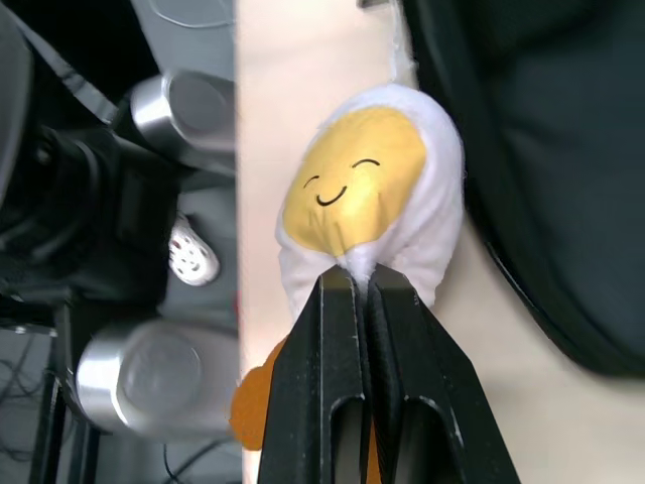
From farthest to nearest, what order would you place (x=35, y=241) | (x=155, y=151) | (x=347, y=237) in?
(x=155, y=151), (x=35, y=241), (x=347, y=237)

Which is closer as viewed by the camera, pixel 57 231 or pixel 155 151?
pixel 57 231

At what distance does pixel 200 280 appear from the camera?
2.951 ft

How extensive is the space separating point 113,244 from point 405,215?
24.6 cm

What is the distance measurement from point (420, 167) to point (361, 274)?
0.038 meters

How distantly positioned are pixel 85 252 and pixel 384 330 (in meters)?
0.260

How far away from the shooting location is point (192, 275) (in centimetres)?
89.3

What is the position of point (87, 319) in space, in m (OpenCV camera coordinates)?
(-0.167, 0.055, 0.279)

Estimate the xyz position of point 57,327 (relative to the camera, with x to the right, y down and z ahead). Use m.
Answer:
(-0.183, 0.059, 0.271)

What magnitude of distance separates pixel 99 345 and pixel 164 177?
14.9cm

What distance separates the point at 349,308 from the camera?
0.239 feet

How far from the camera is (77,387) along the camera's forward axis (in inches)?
10.42

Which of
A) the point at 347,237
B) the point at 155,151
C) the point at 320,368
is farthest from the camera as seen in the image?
the point at 155,151

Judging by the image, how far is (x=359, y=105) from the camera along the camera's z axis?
0.126m

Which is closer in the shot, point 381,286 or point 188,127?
point 381,286

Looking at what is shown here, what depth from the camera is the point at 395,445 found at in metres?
0.062

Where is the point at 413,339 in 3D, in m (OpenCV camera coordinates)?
(0.015, 0.016, 0.066)

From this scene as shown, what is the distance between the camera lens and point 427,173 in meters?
0.109

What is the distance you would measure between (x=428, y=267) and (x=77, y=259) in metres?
0.245

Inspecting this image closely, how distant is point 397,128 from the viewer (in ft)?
0.368

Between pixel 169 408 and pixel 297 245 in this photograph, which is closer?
pixel 297 245

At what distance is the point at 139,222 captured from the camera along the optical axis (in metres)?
0.306

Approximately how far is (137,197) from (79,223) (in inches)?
2.29
